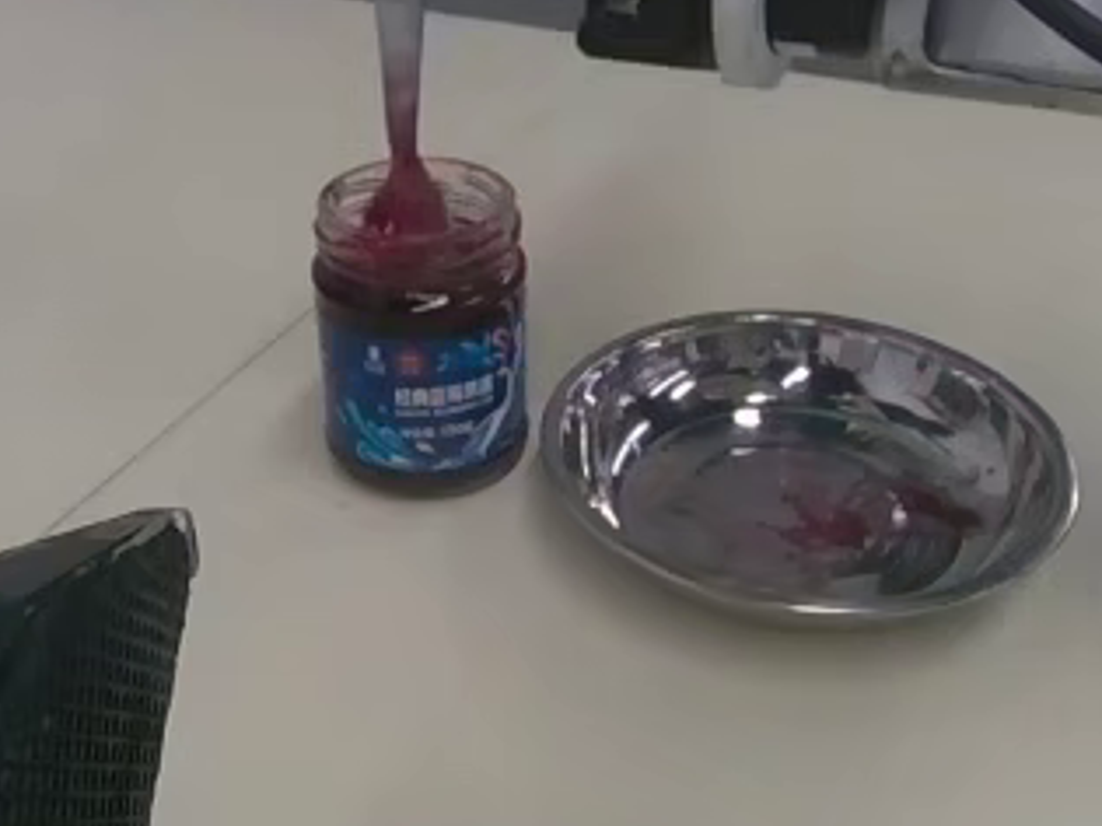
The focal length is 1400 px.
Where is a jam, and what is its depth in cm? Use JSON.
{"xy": [421, 302], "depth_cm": 34.4}
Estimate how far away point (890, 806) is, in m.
0.294
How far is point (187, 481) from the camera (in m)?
0.390
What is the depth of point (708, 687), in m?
0.324
